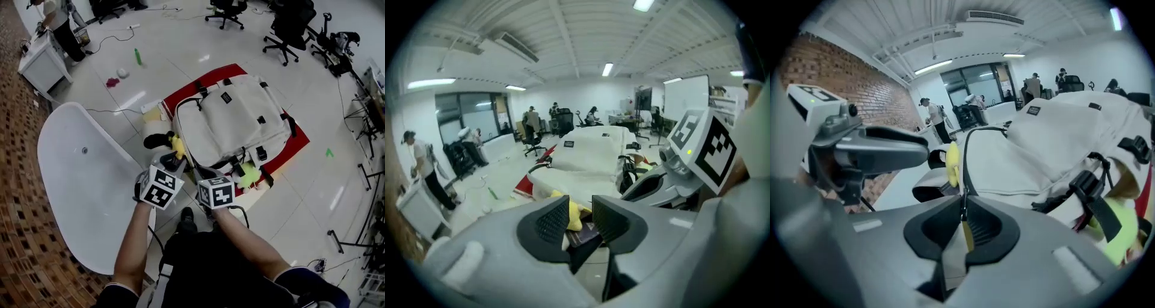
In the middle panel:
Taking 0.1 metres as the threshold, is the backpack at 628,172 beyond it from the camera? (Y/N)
Y

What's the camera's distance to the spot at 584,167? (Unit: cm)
31.2 centimetres

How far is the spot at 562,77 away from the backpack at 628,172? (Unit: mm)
5144 millimetres

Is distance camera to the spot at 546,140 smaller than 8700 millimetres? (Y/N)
Y

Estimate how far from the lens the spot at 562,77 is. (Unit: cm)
368.3 centimetres

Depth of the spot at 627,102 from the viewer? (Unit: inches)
141.4 inches

